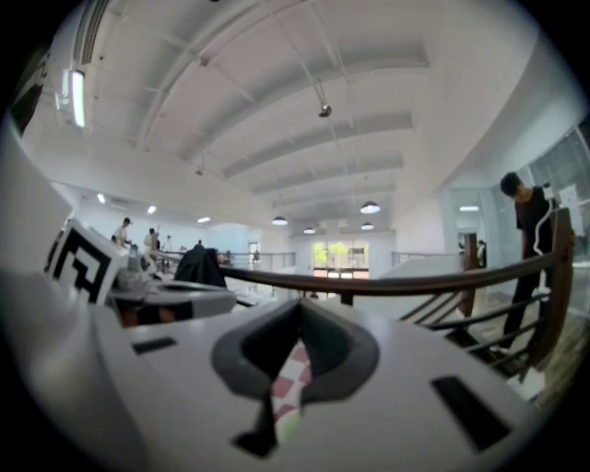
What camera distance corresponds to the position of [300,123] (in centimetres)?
245.8

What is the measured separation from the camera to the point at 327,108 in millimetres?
1380

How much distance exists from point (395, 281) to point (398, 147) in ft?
12.759

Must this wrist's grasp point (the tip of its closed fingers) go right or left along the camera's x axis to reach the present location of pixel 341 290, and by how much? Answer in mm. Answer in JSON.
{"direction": "right", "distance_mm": 190}

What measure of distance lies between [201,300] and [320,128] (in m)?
3.465

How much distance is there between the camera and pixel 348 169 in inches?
148.41

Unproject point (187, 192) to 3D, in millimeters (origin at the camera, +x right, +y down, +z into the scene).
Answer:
(-2977, -1077, 3096)

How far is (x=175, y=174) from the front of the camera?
9.098 ft

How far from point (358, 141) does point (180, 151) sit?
439.2 centimetres

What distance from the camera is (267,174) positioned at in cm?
424.2

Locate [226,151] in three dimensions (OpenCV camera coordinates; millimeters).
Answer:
(-1840, -2069, 3047)

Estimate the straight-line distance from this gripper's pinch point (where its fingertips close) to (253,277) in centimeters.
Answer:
72.6

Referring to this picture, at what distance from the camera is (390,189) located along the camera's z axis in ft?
13.743

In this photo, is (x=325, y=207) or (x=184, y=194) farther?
(x=325, y=207)

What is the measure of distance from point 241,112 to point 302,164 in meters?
2.156

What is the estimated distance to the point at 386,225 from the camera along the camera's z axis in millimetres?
5158

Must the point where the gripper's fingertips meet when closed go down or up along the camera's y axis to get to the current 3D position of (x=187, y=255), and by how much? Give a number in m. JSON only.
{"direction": "down", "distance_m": 0.108}

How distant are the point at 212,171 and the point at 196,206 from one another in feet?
3.967

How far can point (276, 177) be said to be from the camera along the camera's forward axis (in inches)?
174.80

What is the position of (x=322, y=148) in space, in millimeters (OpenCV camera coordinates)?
(604, -2075, 3133)

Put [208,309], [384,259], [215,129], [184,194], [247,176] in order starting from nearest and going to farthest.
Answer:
[208,309], [215,129], [184,194], [247,176], [384,259]

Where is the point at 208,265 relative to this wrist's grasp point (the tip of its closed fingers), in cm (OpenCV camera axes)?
(-48.3, 12.9, 57.0)

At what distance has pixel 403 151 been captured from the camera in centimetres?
283.4

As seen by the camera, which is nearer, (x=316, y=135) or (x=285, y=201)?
(x=316, y=135)

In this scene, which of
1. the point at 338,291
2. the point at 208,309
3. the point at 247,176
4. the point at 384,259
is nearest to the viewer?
the point at 208,309

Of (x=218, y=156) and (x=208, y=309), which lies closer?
(x=208, y=309)

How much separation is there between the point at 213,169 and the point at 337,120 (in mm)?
3645
